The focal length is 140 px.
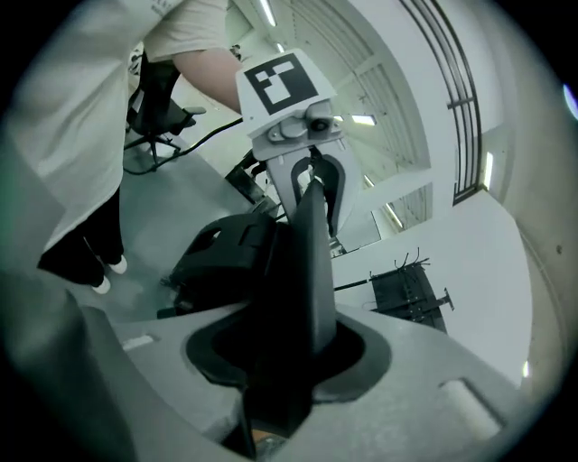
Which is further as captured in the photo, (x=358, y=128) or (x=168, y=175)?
(x=358, y=128)

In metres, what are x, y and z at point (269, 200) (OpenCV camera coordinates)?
(-0.341, -0.480, 2.163)

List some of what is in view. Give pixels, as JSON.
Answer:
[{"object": "backrest", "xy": [224, 254]}]

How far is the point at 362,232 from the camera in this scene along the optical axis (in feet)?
8.708

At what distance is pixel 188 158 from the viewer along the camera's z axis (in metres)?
1.182

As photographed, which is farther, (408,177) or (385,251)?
(385,251)

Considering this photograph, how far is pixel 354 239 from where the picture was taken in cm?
283.2

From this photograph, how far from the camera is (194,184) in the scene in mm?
1133

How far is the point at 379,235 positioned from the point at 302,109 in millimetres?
3238

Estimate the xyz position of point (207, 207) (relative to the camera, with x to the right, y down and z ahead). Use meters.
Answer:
(-0.785, -0.220, 1.159)

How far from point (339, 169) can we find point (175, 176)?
4.875 ft

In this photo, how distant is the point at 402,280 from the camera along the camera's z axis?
128.9cm

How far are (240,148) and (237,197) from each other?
1771 millimetres

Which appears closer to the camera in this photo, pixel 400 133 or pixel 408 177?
pixel 408 177

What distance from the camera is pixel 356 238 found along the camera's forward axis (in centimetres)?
281.5

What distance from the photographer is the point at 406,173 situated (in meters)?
1.380

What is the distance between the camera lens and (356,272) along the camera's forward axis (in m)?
2.062

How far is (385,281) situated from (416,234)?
3.411ft
